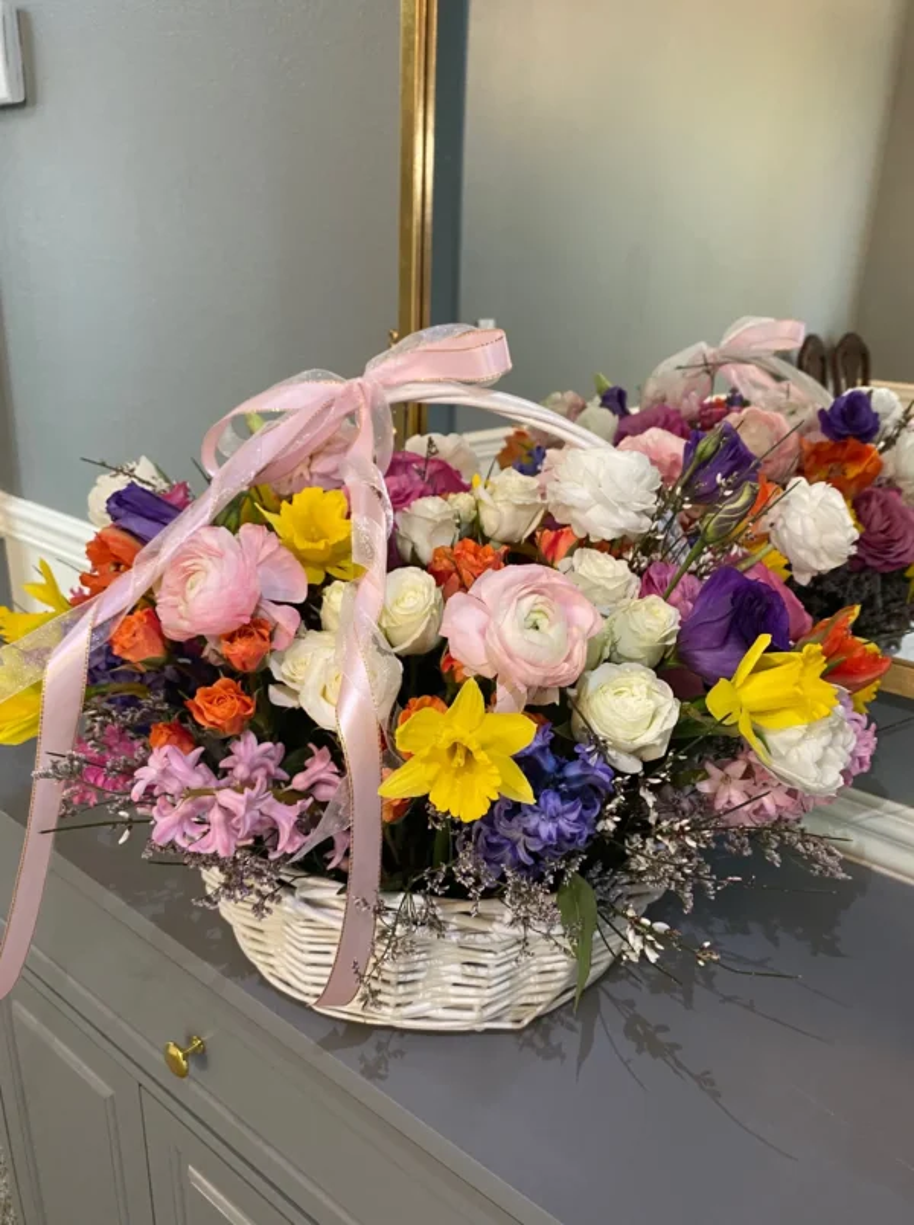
width of the yellow daffodil at (x=462, y=758): 8.8 centimeters.
